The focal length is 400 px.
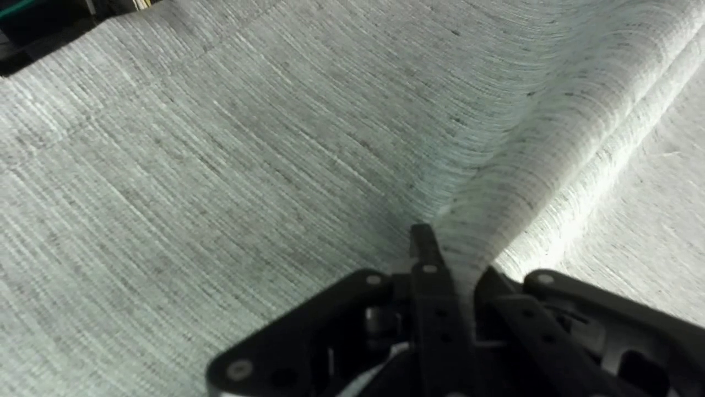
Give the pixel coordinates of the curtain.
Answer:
(221, 165)

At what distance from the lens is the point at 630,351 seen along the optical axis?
10.0cm

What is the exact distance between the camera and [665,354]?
94mm
